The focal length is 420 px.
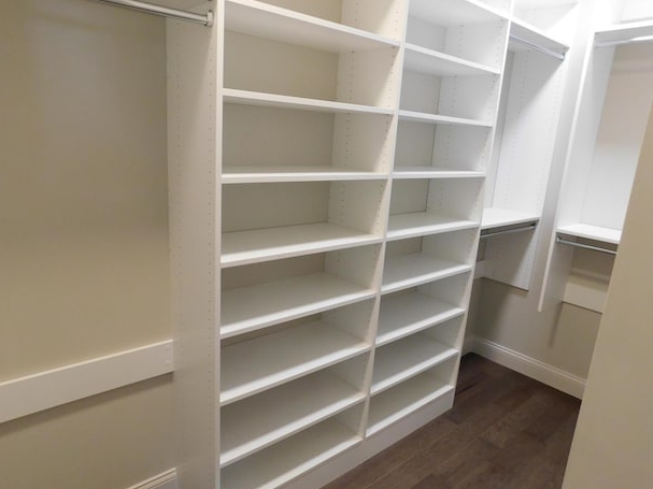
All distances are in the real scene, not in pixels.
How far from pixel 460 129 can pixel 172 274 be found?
5.82ft

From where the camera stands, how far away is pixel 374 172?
1.90m

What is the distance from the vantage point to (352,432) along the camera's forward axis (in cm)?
217

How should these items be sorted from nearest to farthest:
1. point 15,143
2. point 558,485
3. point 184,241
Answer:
point 15,143 → point 184,241 → point 558,485

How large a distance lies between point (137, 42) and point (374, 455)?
2214mm

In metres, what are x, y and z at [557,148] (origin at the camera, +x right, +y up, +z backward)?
(1.53, 0.63, -2.80)

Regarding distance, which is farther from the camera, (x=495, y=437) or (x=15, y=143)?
(x=495, y=437)

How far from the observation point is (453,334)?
2.64 m

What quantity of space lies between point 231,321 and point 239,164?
2.19ft

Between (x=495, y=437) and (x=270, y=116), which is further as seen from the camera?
(x=495, y=437)

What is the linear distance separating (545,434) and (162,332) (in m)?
2.28

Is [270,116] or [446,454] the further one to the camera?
[446,454]

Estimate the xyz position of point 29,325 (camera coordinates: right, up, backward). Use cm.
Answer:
(-101, -28, -142)

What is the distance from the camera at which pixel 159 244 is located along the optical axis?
1668 millimetres

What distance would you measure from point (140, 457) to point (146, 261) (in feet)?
2.83

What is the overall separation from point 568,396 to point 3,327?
328 cm

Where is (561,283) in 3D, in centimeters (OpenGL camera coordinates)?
(164, -27, -298)

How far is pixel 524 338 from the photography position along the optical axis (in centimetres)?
321

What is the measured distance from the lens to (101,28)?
1.38 meters

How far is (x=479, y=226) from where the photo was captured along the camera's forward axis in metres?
2.42

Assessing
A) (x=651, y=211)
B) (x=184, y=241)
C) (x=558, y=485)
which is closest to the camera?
(x=651, y=211)

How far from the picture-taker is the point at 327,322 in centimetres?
223

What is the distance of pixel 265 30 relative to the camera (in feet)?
5.26
